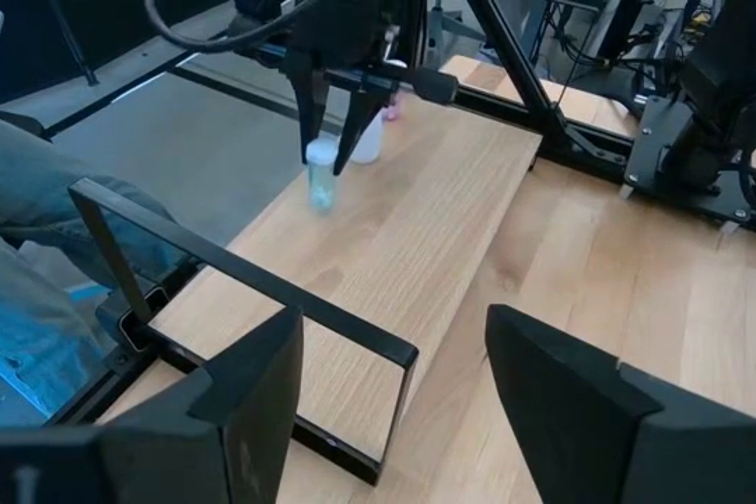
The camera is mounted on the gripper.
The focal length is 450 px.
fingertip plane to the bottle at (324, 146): 28.3 centimetres
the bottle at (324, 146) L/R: Left
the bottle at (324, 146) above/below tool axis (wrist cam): Up: 0.5 centimetres
